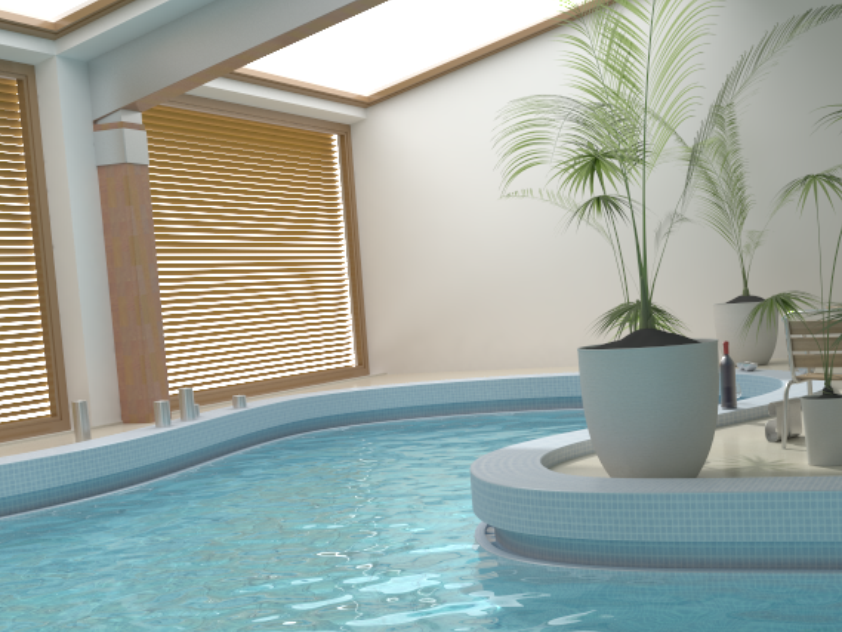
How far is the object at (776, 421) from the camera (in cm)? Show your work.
Edges: (765, 429), (802, 420)
Real size ≈ 21.5 cm
Apparent size = √((802 - 765)² + (429 - 420)²) = 38 px
Focal length ≈ 1310 px
Depth = focal length × real size / apparent size = 1310 × 21.5 / 38 = 741.2 cm
